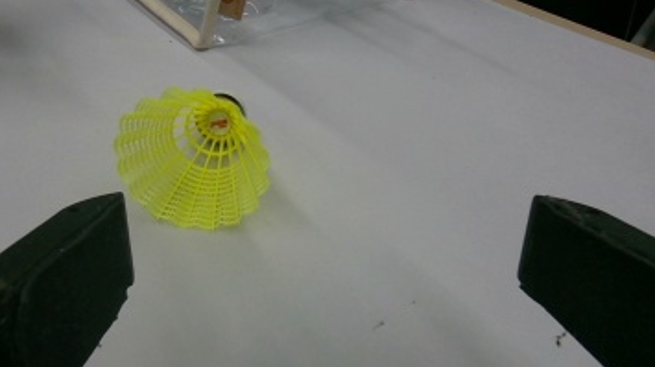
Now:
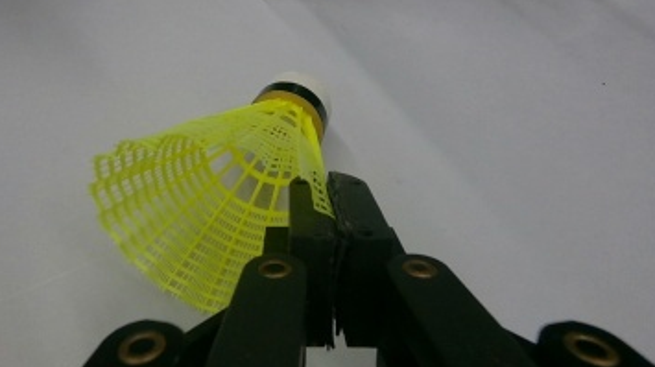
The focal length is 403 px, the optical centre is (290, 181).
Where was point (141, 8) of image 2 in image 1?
[109, 67]
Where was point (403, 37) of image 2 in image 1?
[295, 66]
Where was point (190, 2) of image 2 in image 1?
[144, 61]
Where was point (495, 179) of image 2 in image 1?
[363, 136]
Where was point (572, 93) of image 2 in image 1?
[412, 85]
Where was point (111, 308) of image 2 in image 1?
hidden
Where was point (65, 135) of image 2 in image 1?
[67, 143]
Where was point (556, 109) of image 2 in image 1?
[402, 95]
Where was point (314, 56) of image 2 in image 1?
[235, 82]
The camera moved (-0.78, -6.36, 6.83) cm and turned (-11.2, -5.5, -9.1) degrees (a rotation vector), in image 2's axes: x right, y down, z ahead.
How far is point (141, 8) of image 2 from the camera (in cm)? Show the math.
Same point in image 1: (109, 67)
Lens distortion: small
With the camera's turn undone = (109, 67) rotated by (11.2, 5.5, 9.1) degrees = (168, -44)
Disparity in y = -44 - 8 = -52 px
Pixels from centre = -44 - 181 = -225 px
Depth = (focal length × move down - pixels from centre × move ahead) / disparity = (403 × (-6.36) - (-225) × 6.83) / (-52) = (-2563.08 - (-1536.75)) / (-52) = -1026.33 / (-52) = 19.7 cm
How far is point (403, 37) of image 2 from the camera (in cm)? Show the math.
Same point in image 1: (295, 66)
Lens distortion: small
With the camera's turn undone = (295, 66) rotated by (11.2, 5.5, 9.1) degrees = (362, -21)
Disparity in y = -21 - 37 = -58 px
Pixels from centre = -21 - 181 = -202 px
Depth = (focal length × move down - pixels from centre × move ahead) / disparity = (403 × (-6.36) - (-202) × 6.83) / (-58) = (-2563.08 - (-1379.66)) / (-58) = -1183.42 / (-58) = 20.4 cm
